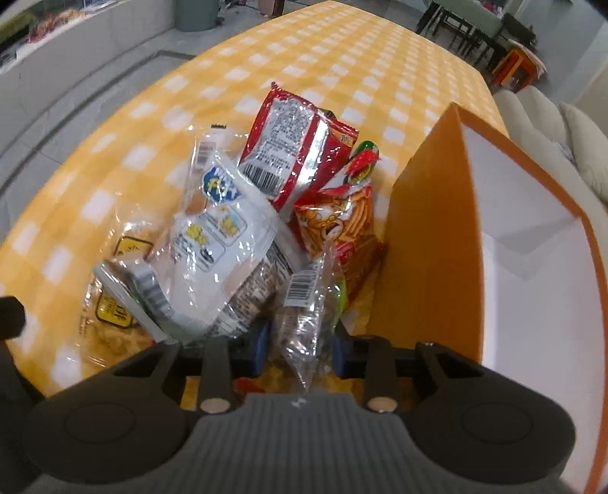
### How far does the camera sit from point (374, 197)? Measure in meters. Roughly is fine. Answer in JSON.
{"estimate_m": 0.26}

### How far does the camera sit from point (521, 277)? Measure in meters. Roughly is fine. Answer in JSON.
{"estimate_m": 0.26}

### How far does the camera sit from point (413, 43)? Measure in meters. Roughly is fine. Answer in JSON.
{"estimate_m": 0.59}

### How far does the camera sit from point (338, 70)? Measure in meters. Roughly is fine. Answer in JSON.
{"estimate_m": 0.37}

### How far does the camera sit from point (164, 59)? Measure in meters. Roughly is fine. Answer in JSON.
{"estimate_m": 0.96}

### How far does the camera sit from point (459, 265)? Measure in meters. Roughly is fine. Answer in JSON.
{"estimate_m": 0.11}

